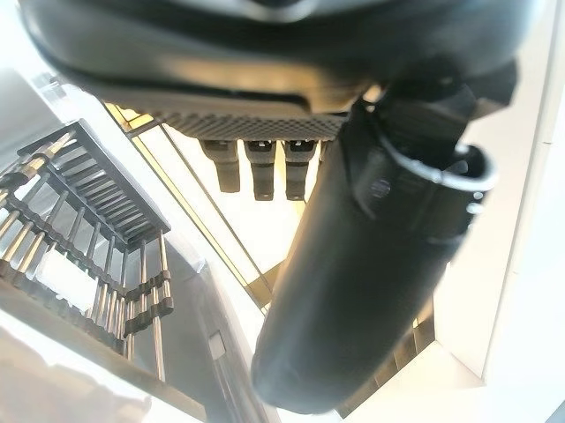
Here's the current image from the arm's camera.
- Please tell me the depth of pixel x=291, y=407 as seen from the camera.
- 8.9 centimeters
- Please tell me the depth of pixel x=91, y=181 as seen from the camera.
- 42.6 centimeters
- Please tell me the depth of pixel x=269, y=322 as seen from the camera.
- 8.2 centimeters
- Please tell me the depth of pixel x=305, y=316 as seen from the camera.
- 7.0 centimeters
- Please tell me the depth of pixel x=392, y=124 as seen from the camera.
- 5.3 centimeters
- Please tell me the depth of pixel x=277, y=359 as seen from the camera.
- 8.2 centimeters
